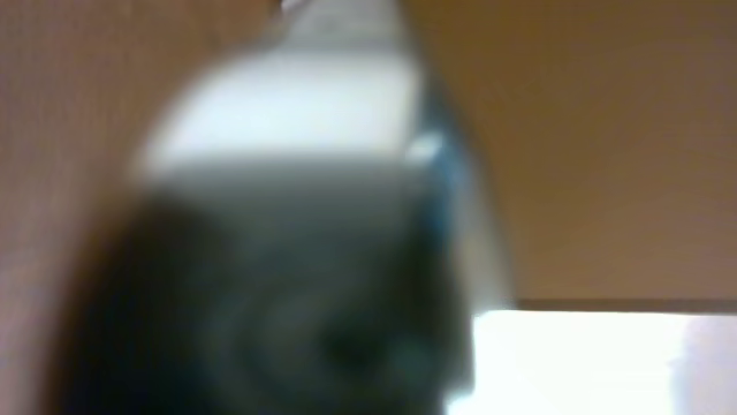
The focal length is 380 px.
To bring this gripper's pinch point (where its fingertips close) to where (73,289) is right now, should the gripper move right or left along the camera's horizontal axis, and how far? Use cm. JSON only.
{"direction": "left", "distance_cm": 15.5}

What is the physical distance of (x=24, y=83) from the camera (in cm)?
18.8

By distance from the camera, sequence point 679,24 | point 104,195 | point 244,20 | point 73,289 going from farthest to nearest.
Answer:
point 679,24, point 244,20, point 104,195, point 73,289

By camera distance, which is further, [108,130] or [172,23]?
[172,23]

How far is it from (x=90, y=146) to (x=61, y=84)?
3.5 cm

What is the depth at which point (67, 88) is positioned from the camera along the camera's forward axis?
207 mm

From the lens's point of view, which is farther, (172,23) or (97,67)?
(172,23)

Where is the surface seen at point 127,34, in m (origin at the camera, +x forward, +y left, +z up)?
(0.251, 0.165, 0.118)

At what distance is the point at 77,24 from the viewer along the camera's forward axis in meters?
0.219

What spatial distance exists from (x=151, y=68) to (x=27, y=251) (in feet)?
0.492

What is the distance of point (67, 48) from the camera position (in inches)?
8.30

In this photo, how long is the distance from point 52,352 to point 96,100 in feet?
0.464

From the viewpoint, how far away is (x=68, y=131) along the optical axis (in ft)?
0.671

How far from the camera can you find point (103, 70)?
0.756ft

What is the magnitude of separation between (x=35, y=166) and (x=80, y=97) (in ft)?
0.166

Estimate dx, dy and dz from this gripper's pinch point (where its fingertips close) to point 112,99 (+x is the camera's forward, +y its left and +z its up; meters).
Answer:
(0.138, 0.161, 0.102)

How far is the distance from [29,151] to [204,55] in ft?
0.579

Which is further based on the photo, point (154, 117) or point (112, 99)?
point (154, 117)

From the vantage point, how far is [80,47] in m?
0.218

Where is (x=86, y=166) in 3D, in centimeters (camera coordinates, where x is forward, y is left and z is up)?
(21.1, 16.2, 2.4)

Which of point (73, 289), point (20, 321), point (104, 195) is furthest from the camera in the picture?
point (104, 195)

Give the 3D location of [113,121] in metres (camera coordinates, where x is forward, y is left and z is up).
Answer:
(0.232, 0.161, 0.054)

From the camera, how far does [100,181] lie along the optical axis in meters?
0.218

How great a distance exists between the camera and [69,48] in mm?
212

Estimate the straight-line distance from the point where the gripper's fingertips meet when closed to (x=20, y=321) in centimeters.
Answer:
17.9

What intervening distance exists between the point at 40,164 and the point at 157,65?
4.63 inches
